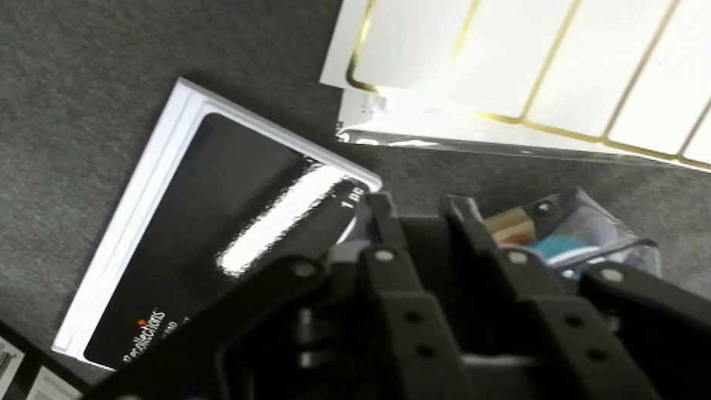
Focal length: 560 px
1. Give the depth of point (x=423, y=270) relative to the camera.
14 centimetres
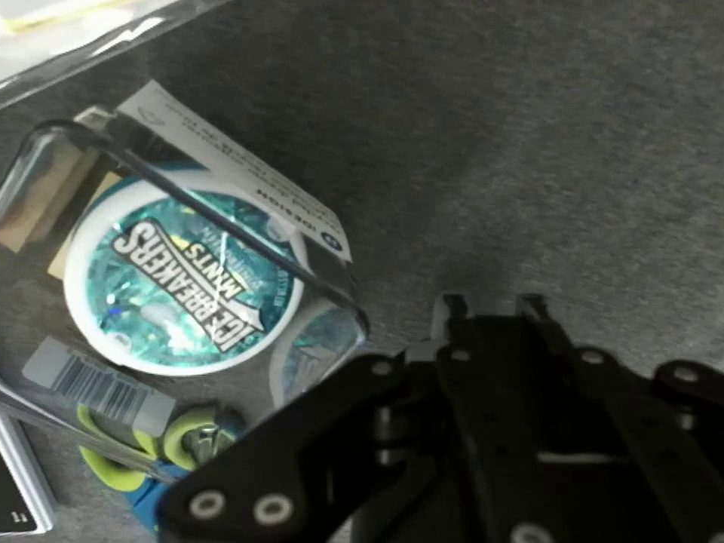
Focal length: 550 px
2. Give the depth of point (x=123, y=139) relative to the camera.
15 centimetres
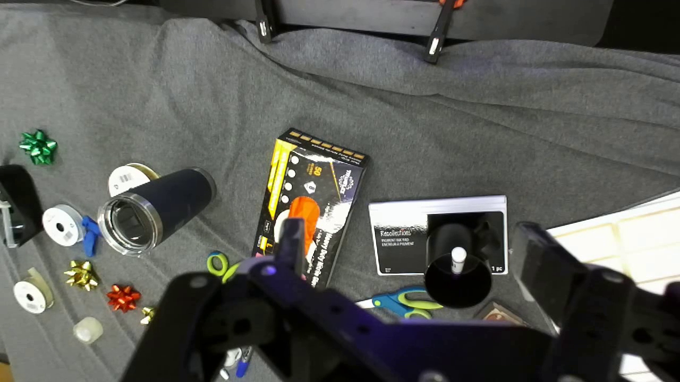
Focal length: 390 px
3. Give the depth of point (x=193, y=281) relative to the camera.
10 centimetres
